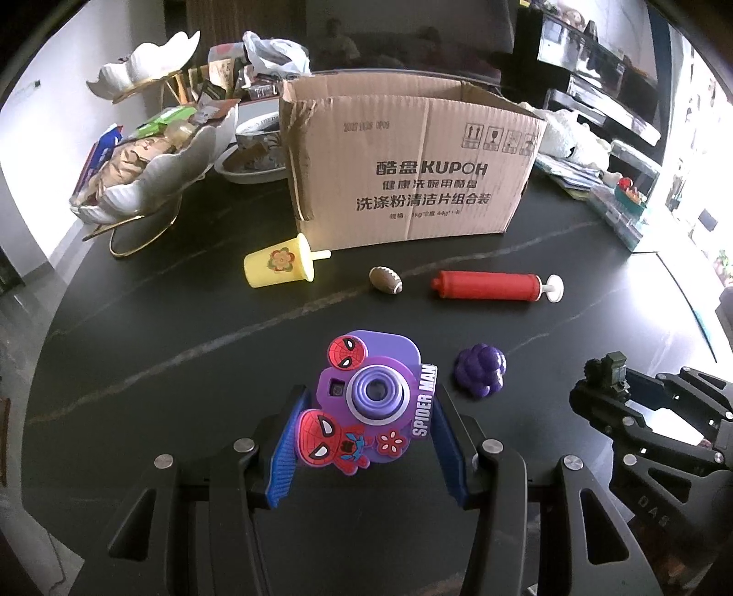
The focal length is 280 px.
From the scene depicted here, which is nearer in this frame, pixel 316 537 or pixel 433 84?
pixel 316 537

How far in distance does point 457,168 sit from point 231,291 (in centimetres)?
23.4

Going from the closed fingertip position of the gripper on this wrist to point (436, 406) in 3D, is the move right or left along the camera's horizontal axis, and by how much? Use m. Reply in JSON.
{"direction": "right", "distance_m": 0.027}

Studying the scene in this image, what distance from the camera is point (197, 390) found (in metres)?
0.19

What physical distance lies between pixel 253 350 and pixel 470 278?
0.617 feet

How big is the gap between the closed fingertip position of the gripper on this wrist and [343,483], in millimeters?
77

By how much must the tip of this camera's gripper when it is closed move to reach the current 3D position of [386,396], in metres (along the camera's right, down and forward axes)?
(0.008, -0.005, -0.024)

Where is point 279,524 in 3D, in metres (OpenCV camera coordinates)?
(-0.056, 0.131, 0.140)

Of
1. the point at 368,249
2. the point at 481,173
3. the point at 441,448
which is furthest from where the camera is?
the point at 368,249

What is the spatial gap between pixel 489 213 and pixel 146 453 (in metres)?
0.39

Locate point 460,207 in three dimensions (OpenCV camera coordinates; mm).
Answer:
(92, -110, 254)

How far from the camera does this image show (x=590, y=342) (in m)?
0.22

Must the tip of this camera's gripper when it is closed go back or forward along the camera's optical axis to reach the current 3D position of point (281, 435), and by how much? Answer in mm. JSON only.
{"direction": "back", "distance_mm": 46}

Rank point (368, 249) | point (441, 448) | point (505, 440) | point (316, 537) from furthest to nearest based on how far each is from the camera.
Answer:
1. point (368, 249)
2. point (505, 440)
3. point (316, 537)
4. point (441, 448)

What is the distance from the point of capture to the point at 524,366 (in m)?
0.21

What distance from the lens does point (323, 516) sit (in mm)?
145

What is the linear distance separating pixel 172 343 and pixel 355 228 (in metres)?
0.20

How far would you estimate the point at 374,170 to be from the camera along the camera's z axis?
0.665 ft

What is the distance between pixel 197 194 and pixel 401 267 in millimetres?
355

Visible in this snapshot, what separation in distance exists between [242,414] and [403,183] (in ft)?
0.73

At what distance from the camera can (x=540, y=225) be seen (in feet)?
1.04

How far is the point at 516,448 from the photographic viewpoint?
0.17 meters

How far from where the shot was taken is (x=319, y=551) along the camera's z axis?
0.13 m

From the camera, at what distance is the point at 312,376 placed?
201mm

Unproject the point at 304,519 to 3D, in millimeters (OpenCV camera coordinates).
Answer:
(-40, 126, 144)

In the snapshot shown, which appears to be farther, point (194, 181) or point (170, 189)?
point (194, 181)

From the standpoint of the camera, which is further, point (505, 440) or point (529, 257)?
point (529, 257)
